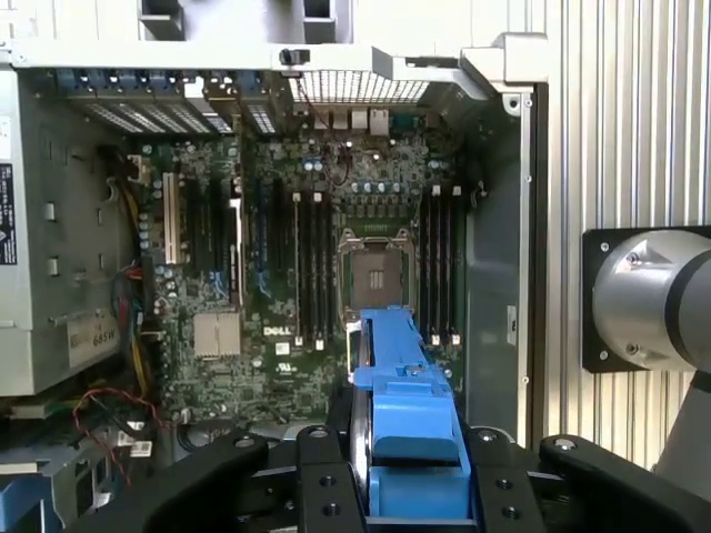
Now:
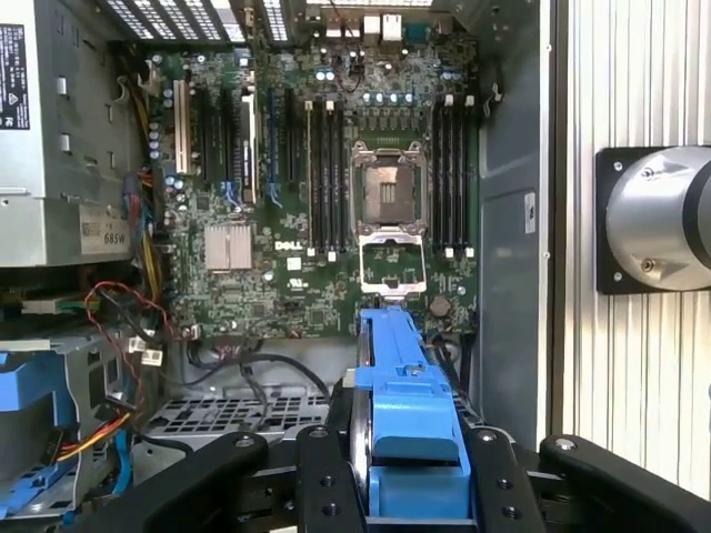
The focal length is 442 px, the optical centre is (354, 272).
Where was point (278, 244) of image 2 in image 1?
[267, 330]
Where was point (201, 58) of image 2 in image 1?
[191, 147]
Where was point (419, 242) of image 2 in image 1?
hidden
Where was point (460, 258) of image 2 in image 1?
[447, 342]
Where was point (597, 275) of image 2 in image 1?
[583, 351]
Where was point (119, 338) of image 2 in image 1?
[107, 436]
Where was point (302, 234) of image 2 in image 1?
[291, 320]
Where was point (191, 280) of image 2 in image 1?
[181, 365]
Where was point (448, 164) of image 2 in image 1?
[435, 251]
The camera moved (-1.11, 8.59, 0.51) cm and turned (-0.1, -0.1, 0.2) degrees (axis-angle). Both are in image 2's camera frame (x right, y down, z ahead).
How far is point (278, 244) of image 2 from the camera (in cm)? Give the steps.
In image 1: (267, 330)
Lens distortion: small
Without the rotation = (267, 330) rotated by (0.1, 0.1, -0.2) degrees = (268, 329)
Parallax in y = 329 - 244 = 85 px
Pixels from centre = 329 - 272 = 57 px
Depth = (focal length * move down - pixels from centre * move ahead) / parallax = (442 * 8.59 - 57 * 0.51) / 85 = (3796.78 - 29.07) / 85 = 3767.71 / 85 = 44.3 cm
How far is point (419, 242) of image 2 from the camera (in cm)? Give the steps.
In image 1: hidden, so can't triangulate
Depth: about 43.7 cm
